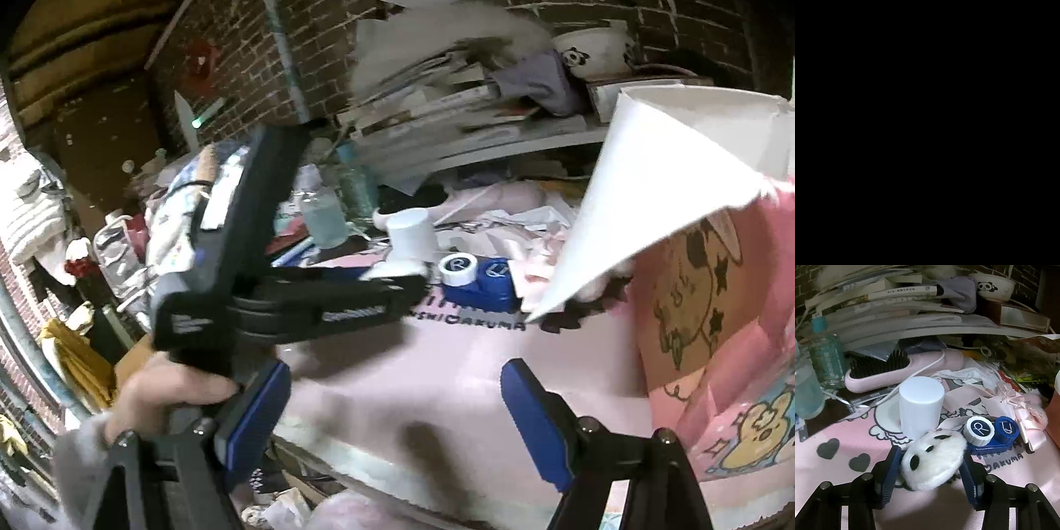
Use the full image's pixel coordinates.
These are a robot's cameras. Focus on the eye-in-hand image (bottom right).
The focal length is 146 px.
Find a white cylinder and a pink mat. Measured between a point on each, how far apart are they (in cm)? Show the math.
White cylinder: at (920, 406), depth: about 11.1 cm
Pink mat: at (837, 471), depth: about 11.0 cm
Offset across the image: about 9.9 cm
Depth offset = 11.1 - 11.0 = 0.1 cm
Total distance = sqrt(offset across the image^2 + depth offset^2) = sqrt(9.9^2 + 0.1^2) = 9.9 cm
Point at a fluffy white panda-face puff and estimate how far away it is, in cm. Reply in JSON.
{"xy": [933, 461], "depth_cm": 9.6}
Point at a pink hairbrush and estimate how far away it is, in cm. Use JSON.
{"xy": [901, 369], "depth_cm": 19.0}
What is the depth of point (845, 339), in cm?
17.3
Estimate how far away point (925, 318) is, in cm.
18.9
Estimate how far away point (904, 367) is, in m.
0.192
